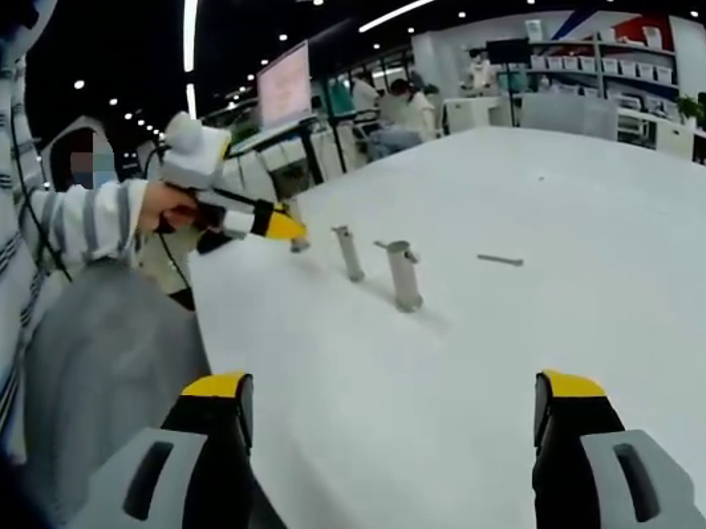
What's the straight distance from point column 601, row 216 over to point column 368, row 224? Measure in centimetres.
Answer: Roughly 35.8 centimetres.
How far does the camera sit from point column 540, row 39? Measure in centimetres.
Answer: That's 279.5 centimetres.
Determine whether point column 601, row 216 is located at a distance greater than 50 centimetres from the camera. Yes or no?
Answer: No.
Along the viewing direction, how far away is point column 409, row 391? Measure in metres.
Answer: Roughly 0.184 metres from the viewpoint.
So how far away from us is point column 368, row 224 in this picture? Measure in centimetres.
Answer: About 43.1 centimetres.
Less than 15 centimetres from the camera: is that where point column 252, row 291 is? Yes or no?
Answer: No.
